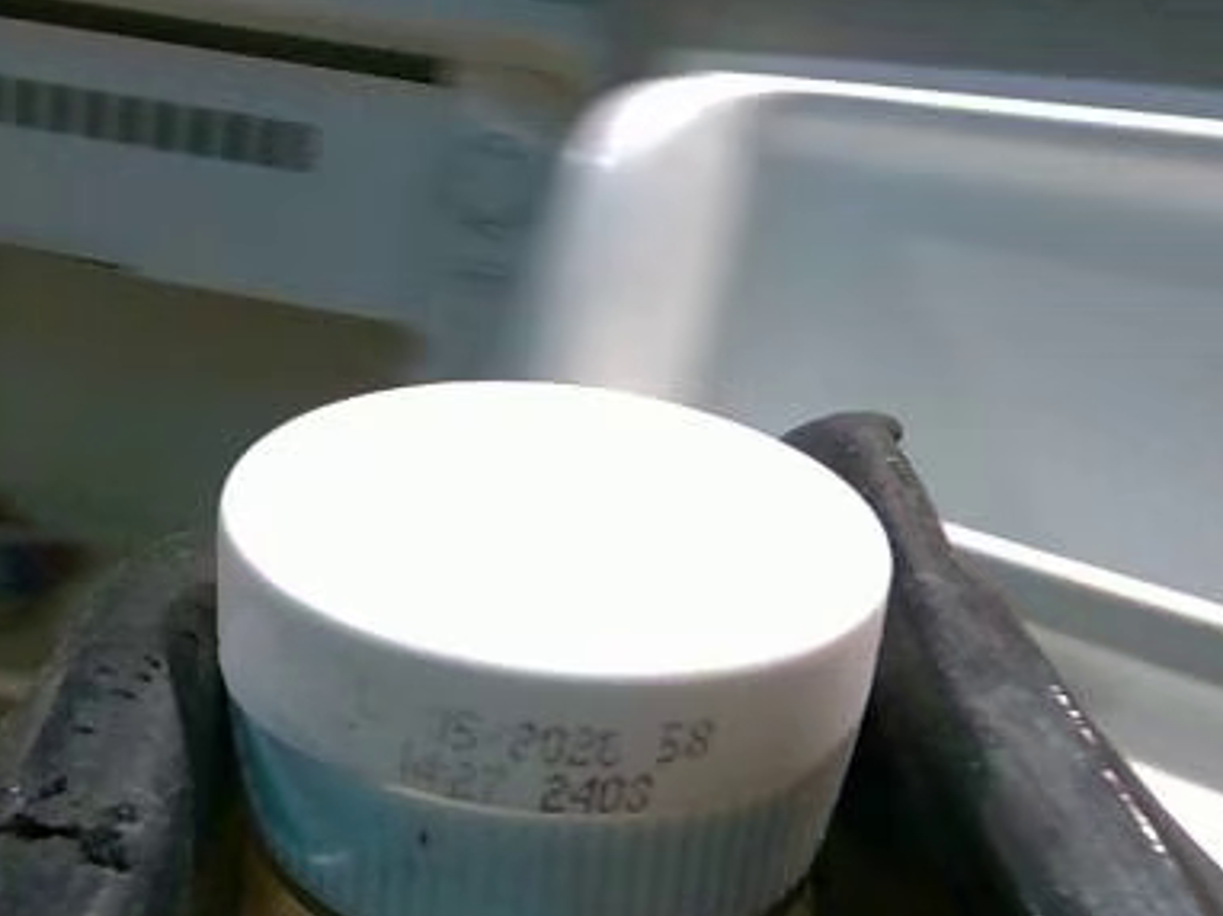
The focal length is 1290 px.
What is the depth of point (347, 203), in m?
0.495
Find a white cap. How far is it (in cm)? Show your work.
Location: (549, 635)
Opposite edges: (224, 653), (862, 698)
Size in the image = sqrt((862 - 224)^2 + (698 - 653)^2) = 640 px
Actual size: about 3.3 cm
Depth = focal length * actual size / size in the image = 1290 * 3.3 / 640 = 6.7 cm
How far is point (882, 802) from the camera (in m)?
0.070
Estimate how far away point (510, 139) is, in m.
0.469
